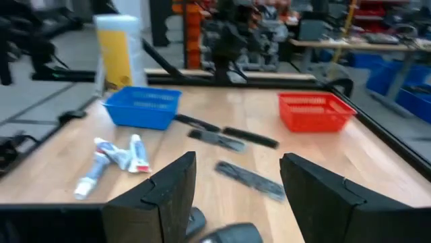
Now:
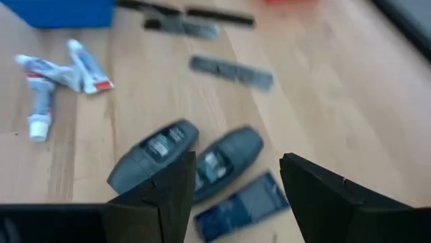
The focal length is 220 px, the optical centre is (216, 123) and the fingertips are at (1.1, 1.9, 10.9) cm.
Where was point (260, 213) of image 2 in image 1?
out of view
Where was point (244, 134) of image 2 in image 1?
[246, 231]
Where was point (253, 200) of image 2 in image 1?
out of view
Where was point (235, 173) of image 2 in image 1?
out of view
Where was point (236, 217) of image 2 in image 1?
out of view
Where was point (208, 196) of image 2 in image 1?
out of view
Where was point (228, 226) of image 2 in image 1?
out of view
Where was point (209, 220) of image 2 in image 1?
out of view
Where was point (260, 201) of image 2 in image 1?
out of view
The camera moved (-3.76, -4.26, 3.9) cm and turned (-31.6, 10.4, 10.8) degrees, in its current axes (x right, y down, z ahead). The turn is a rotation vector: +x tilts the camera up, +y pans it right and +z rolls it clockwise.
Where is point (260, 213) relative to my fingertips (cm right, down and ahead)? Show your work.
Same point in image 1: out of view, so can't triangulate
Estimated depth ~ 22.5 cm
Right of the camera = (x - centre x) * depth / focal length = (260 - 216) * 22.5 / 220 = 4.5 cm
Down from the camera = (y - centre y) * depth / focal length = (213 - 123) * 22.5 / 220 = 9.2 cm
Offset = (right, down, depth) - fingertips = (4.5, 9.2, 22.5) - (1.1, 1.9, 10.9) = (3.4, 7.3, 11.6) cm
Between the fingers? no
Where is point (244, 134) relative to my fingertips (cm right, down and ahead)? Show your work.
Same point in image 1: (246, 231)
Lens distortion: small
Without the rotation = (246, 231) rotated by (31.6, -10.4, -10.8) degrees = (211, 99)
Shift in y = 99 - 134 = -35 px
Pixels from centre = 99 - 123 = -24 px
Depth = (focal length * move down - pixels from centre * move ahead) / shift = (220 * (-4.26) - (-24) * 3.9) / (-35) = (-937.2 - (-93.6)) / (-35) = -843.6 / (-35) = 24.1 cm
Right of the camera = (x - centre x) * depth / focal length = (244 - 216) * 24.1 / 220 = 3.1 cm
Down from the camera = (y - centre y) * depth / focal length = (134 - 123) * 24.1 / 220 = 1.2 cm
Offset = (right, down, depth) - fingertips = (3.1, 1.2, 24.1) - (1.1, 1.9, 10.9) = (2.0, -0.7, 13.2) cm
Between the fingers? no
